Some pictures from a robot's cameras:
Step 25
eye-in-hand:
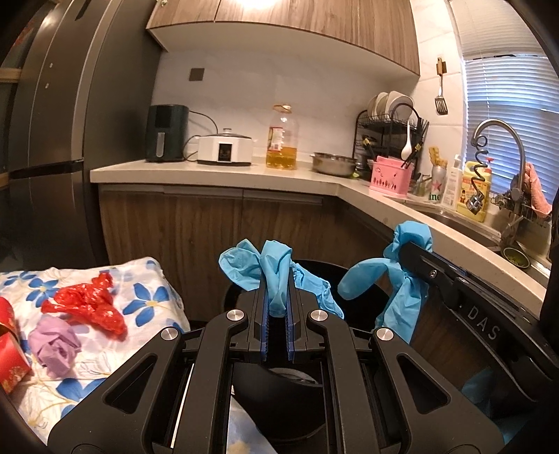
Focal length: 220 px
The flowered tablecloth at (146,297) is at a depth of 0.303 m.
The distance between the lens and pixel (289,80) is 1.106 m.
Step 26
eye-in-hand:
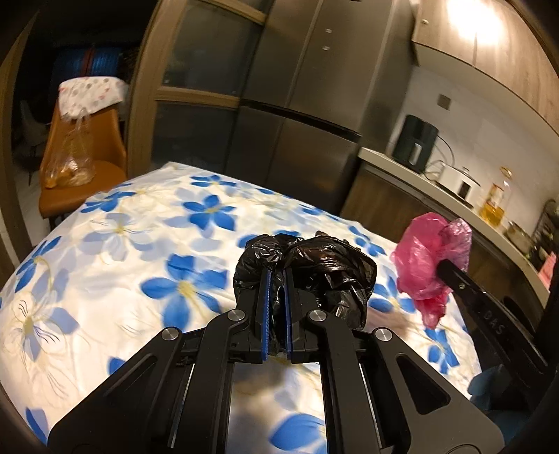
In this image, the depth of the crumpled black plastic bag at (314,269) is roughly 0.120 m.
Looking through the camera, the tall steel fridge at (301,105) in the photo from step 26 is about 0.857 m away.
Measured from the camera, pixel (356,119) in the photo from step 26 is 0.727 m away.
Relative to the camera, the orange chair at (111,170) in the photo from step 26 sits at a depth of 0.744 m.
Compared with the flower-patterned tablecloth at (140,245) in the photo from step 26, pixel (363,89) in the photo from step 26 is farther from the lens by 0.445 m.
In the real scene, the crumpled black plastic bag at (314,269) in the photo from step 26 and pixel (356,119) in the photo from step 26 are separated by 0.801 m, point to point.
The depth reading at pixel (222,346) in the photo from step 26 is 0.061 m.
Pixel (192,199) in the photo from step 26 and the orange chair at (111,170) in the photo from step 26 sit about 0.761 m from each other.
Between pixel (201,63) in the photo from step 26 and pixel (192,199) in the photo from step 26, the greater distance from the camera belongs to pixel (201,63) in the photo from step 26.
